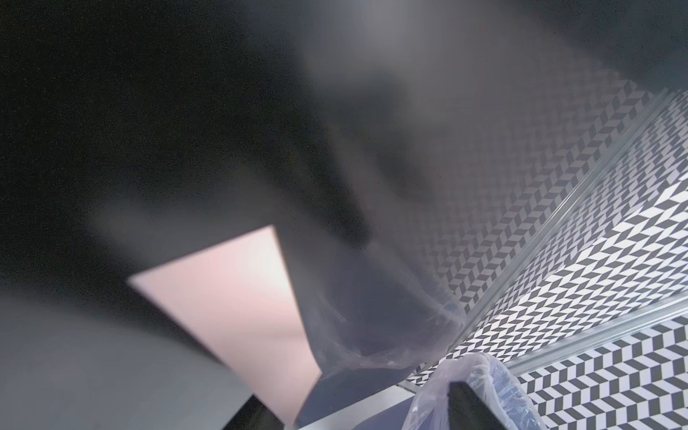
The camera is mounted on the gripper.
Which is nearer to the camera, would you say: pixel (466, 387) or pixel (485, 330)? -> pixel (466, 387)
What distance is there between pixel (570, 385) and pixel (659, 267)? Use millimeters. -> 340 mm
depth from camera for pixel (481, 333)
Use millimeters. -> 535 mm
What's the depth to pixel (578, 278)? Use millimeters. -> 456 mm
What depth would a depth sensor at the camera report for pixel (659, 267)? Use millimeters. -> 465 mm
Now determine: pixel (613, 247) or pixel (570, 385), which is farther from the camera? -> pixel (570, 385)
